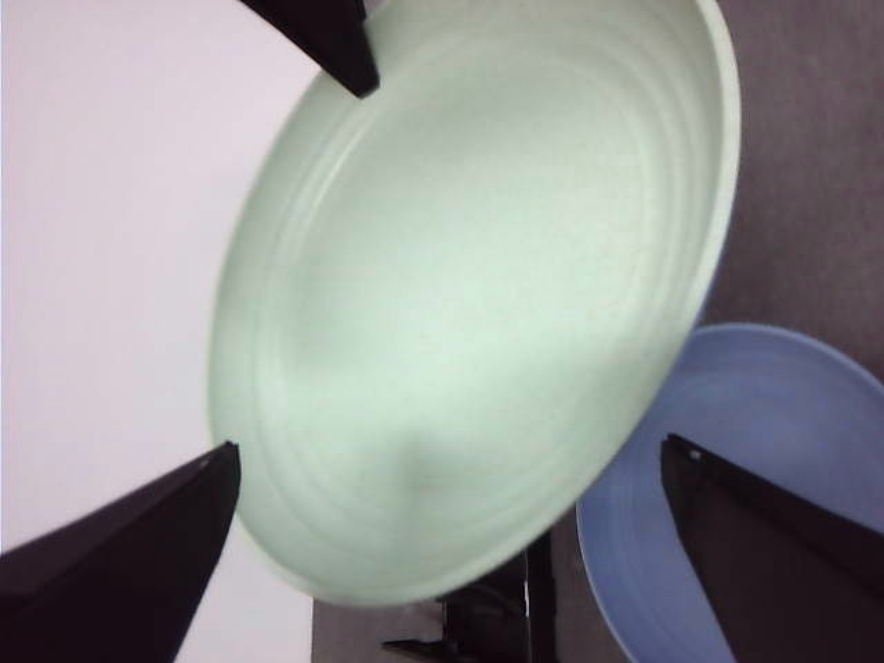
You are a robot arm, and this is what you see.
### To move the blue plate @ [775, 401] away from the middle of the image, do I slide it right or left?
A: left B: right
B

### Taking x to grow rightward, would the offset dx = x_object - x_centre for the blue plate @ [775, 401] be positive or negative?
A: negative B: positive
B

